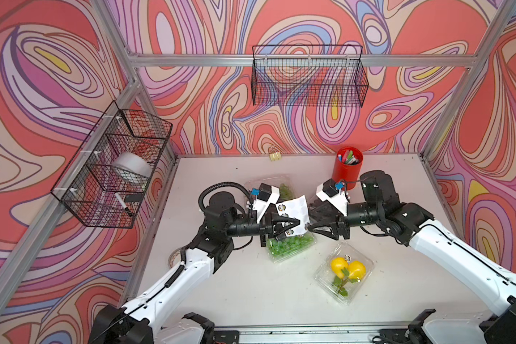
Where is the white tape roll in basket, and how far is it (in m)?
(133, 163), 0.752 m
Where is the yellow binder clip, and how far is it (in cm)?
(275, 156), 120.3 cm
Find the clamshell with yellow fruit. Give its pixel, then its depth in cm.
(345, 272), 82.6 cm
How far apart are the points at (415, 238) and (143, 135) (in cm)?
98.8
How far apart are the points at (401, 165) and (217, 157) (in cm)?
86.4
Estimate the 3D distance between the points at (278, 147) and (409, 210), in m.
0.766
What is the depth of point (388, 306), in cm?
83.4
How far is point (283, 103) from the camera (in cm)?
107.0
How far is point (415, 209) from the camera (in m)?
0.573
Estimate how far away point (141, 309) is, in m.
0.435
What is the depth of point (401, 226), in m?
0.542
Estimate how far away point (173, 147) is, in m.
1.215
